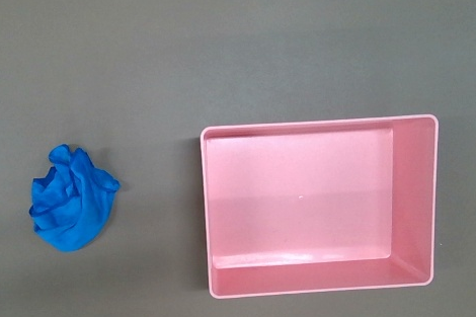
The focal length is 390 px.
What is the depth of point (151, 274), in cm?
64.8
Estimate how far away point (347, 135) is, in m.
0.616
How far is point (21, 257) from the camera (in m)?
0.645
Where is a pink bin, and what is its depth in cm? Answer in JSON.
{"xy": [320, 206], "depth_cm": 63.4}
